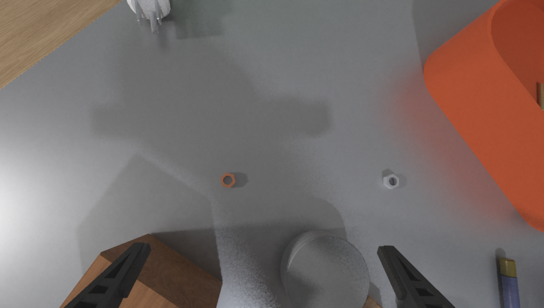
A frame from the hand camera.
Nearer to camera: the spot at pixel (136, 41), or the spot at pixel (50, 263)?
spot at pixel (50, 263)
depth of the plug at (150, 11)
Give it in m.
0.186
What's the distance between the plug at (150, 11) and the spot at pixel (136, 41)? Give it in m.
0.025
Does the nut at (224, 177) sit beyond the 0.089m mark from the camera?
yes
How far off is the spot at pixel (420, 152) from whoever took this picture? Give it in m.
0.203
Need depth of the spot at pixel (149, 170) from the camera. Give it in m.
0.181
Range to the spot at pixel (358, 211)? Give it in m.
0.191
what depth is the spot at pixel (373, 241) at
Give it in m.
0.189
